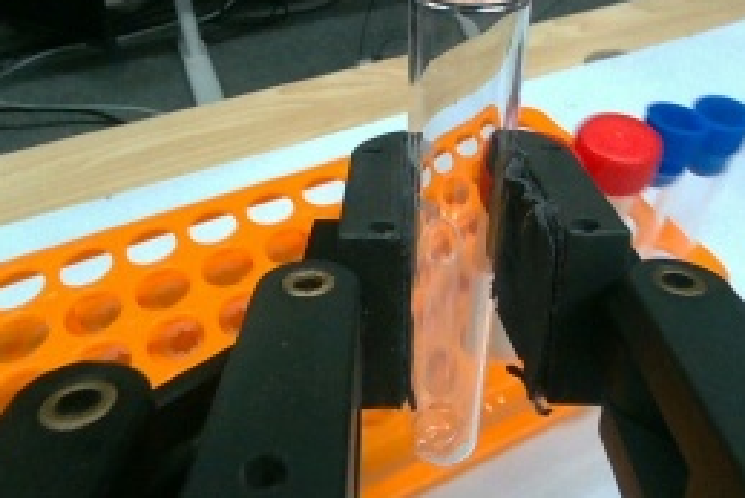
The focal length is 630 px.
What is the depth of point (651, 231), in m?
0.19
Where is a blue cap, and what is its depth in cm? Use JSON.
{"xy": [726, 113], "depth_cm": 17.5}
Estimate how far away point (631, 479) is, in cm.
6.8
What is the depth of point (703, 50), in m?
0.44
